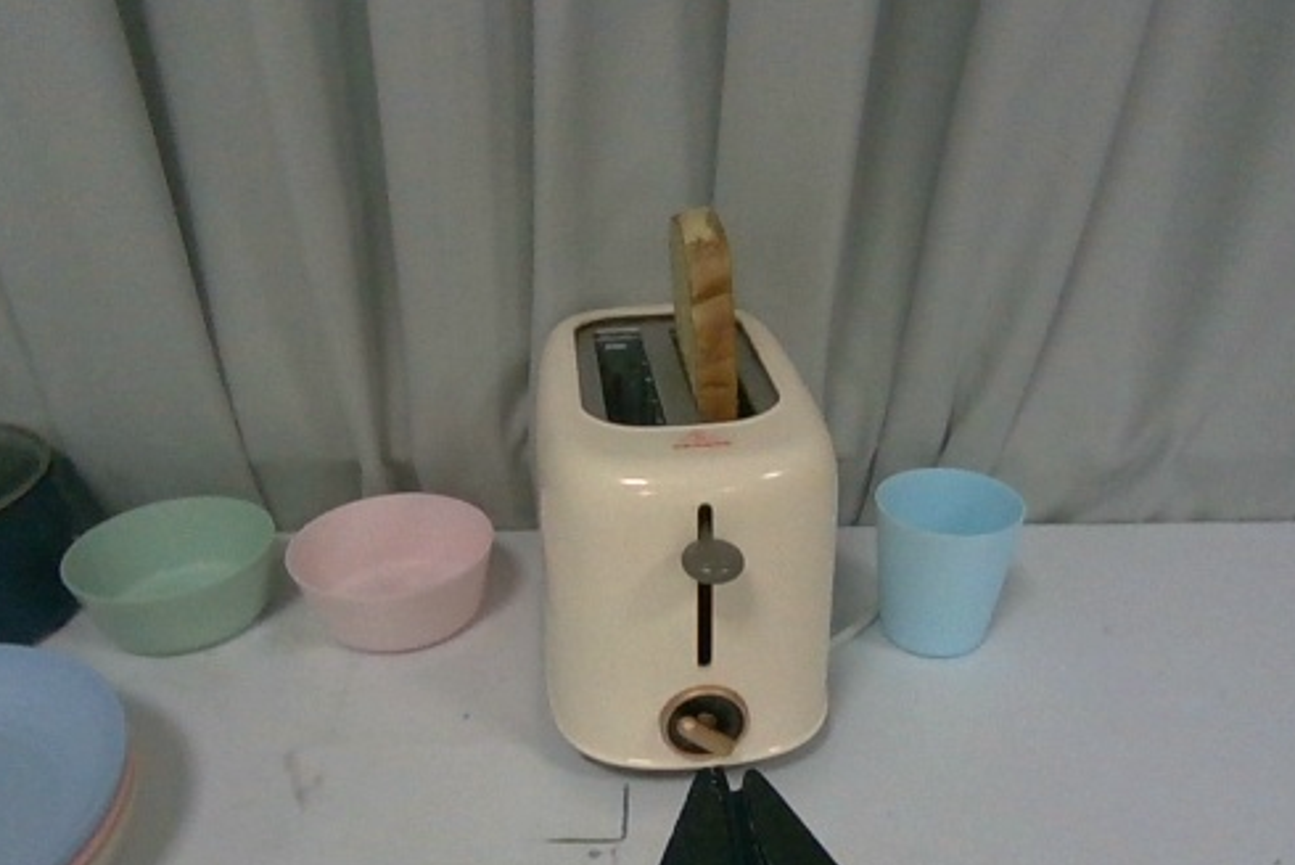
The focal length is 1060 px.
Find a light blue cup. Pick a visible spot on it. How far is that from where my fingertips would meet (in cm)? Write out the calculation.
Where the fingertips would meet: pixel (683, 791), depth ≈ 10.0 cm
Light blue cup: pixel (944, 580), depth ≈ 53.8 cm
Ahead = object depth - fingertip depth = 53.8 - 10.0 = 43.8 cm
Right of the fingertips ≈ 16.8 cm
Down from the fingertips ≈ -0.9 cm
Straight-line distance = √(ahead² + right² + down²) = √(43.8² + 16.8² + (-0.9)²) = 46.9 cm
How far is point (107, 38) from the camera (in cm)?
51.1
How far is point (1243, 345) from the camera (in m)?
0.595
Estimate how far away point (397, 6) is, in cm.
49.1
